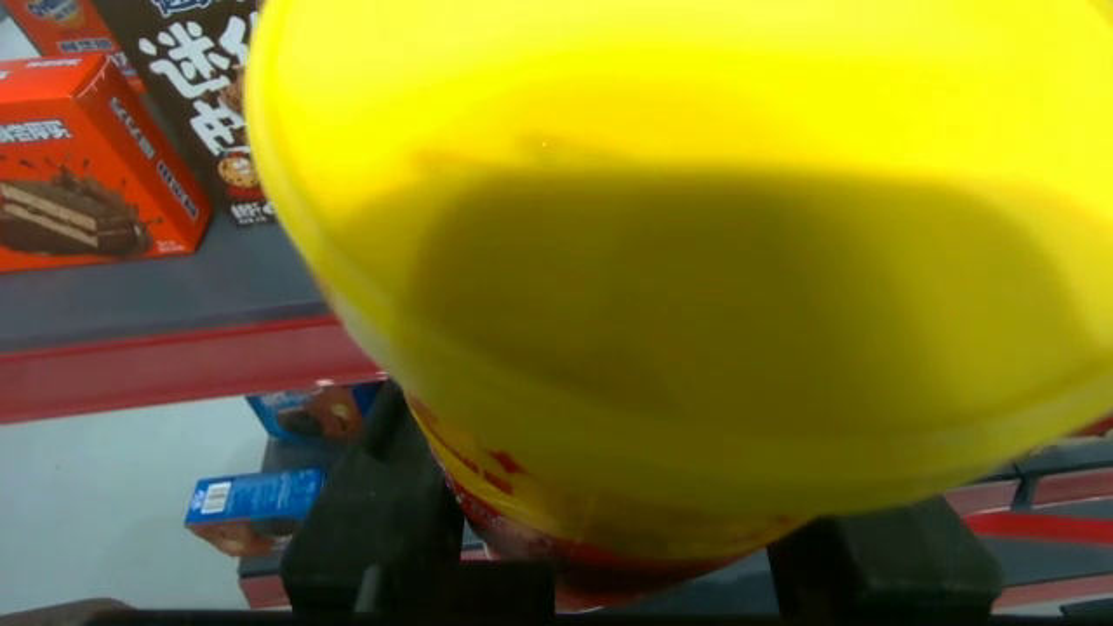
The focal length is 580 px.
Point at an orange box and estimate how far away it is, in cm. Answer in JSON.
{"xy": [101, 200], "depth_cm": 29.3}
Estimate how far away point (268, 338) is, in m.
0.29
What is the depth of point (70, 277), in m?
0.32
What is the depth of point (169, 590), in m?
0.87
